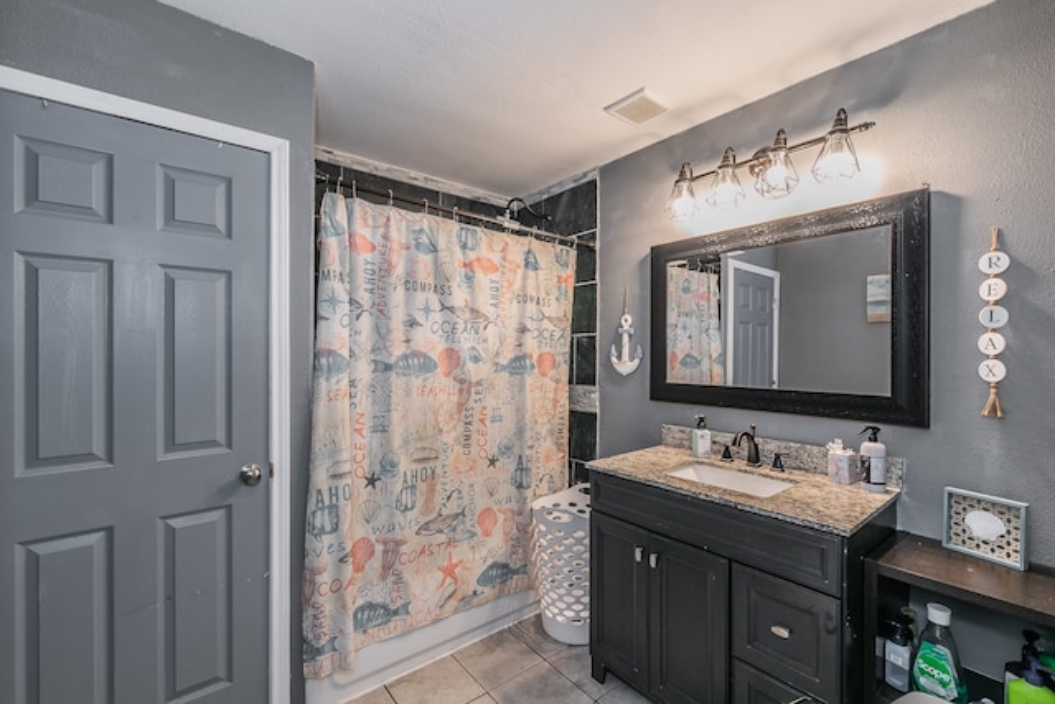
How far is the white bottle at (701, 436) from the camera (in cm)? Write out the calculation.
Edges: (702, 414), (701, 458)
Actual size ≈ 18.6 cm
Size in pixels = √((702 − 701)² + (458 − 414)²) = 44 px
Focal length ≈ 460 px
Depth = focal length × actual size ÷ size in pixels = 460 × 18.6 ÷ 44 = 194.5 cm
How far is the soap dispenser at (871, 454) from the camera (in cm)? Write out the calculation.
Edges: (873, 425), (873, 491)
Actual size ≈ 21.4 cm
Size in pixels = 491 − 425 = 66 px
Depth = focal length × actual size ÷ size in pixels = 460 × 21.4 ÷ 66 = 149.2 cm
